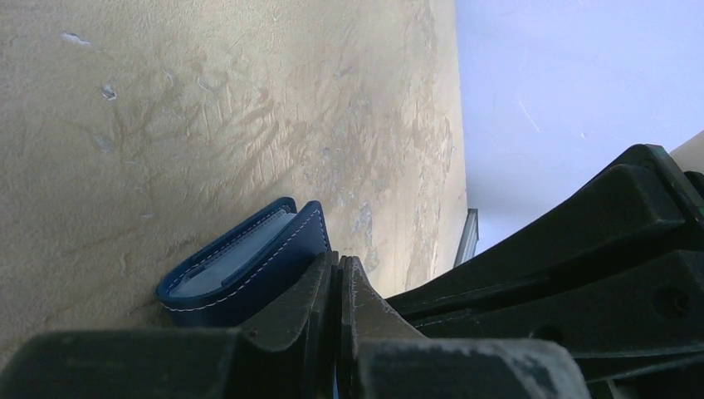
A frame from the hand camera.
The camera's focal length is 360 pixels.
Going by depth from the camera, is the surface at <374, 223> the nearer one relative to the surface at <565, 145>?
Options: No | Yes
Yes
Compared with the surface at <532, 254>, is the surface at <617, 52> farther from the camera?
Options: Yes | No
Yes
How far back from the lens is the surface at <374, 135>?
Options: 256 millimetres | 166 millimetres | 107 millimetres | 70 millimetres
256 millimetres
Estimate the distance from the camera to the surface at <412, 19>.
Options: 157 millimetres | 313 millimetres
313 millimetres
